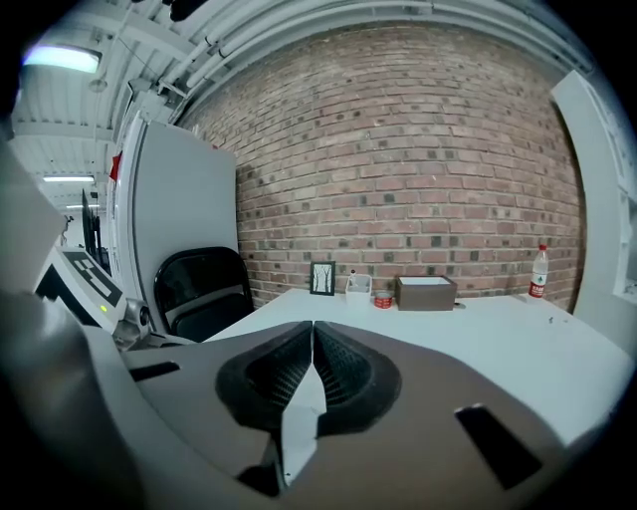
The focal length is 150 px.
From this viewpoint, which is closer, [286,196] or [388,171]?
[388,171]

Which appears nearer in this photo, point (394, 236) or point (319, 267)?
point (394, 236)

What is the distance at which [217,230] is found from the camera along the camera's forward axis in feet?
2.10

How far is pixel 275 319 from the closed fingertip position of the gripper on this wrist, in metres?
0.42

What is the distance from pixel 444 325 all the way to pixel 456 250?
30.5cm

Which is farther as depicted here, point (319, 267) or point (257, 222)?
point (257, 222)

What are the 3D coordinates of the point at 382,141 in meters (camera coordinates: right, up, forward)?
(0.273, 0.448, 0.515)

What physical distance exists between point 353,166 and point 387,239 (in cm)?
33.2

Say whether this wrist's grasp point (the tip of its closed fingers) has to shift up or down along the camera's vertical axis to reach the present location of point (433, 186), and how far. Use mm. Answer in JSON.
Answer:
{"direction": "up", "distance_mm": 296}

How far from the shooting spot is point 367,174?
21.97 inches

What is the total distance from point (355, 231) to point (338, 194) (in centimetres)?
17.2

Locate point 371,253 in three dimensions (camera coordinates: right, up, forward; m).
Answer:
(0.224, -0.015, 0.590)

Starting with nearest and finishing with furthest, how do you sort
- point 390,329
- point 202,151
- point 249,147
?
1. point 390,329
2. point 202,151
3. point 249,147

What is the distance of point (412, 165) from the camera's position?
0.49 meters

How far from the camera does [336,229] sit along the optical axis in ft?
2.08

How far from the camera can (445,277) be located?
455mm

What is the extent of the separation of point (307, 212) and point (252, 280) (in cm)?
52.5

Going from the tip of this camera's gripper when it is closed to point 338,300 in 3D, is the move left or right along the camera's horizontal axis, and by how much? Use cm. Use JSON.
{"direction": "right", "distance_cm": 9.7}

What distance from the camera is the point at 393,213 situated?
541mm

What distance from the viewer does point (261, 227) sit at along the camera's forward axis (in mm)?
780

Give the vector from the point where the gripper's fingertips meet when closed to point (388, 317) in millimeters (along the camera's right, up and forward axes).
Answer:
(236, -162, 322)

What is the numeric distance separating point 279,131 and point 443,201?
2.798ft

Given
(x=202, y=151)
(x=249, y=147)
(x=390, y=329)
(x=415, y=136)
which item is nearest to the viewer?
(x=390, y=329)

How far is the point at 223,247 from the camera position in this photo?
0.62 metres

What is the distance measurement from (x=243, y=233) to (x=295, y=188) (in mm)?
415

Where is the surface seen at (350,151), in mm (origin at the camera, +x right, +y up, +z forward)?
(146, 420, 569)

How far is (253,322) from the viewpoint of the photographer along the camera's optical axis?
0.45 m
